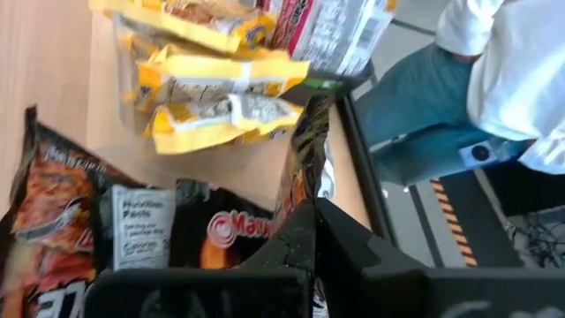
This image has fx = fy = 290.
Give the depth of the surface at x=373, y=92 relative to the camera. Give it in centimeters.
95.0 cm
How far does the camera sit from the surface at x=534, y=79 in centimeters?
58.2 cm
distance camera the surface at x=474, y=185
Give it in centimeters.
192.8 cm
what is distance of the surface at x=549, y=69 to the camera
Give it in centimeters.
56.1 cm
Let me check the distance from the surface at x=474, y=185 to the surface at x=54, y=165. Give it in centimeters.
228.6 cm
I want to know how far the surface at x=161, y=194 is from the camera. Give it in centimeters.
17.1 cm
For this image, determine the depth of the surface at x=34, y=266. Give it in centimeters.
12.7 cm
